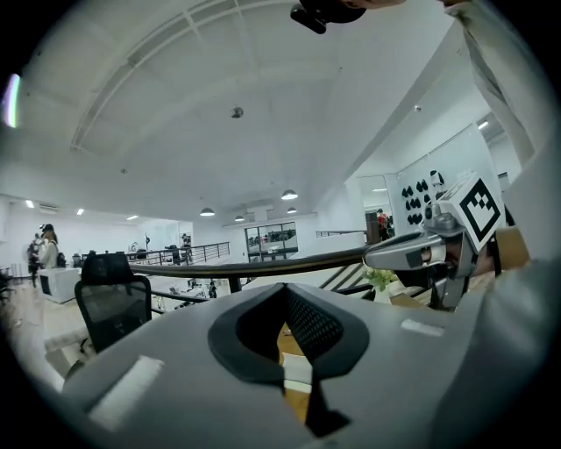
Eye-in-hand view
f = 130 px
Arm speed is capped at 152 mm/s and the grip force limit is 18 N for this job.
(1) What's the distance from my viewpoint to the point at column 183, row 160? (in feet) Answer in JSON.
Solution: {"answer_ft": 9.3}
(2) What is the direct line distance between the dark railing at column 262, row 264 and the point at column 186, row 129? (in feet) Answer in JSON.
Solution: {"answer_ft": 10.2}
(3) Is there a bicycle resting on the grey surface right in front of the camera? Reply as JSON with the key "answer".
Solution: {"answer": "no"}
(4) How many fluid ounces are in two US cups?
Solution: 16 fluid ounces
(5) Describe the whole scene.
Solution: A wide fisheye view shows a bright, white-walled indoor space with a high ceiling, hanging lamps and dark railings. A dark gripper-like part sits on a grey surface in the foreground, with a black mesh chair to the left and a grey device bearing a black-and-white square marker to the right. A few people can be seen further back.
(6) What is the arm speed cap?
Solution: 152 mm/s
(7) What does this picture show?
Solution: It shows a fisheye view from a gripper-mounted camera in a large white room with railings, a black mesh chair and a device with a black-and-white marker.
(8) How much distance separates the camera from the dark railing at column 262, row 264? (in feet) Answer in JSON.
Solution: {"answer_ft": 2.2}
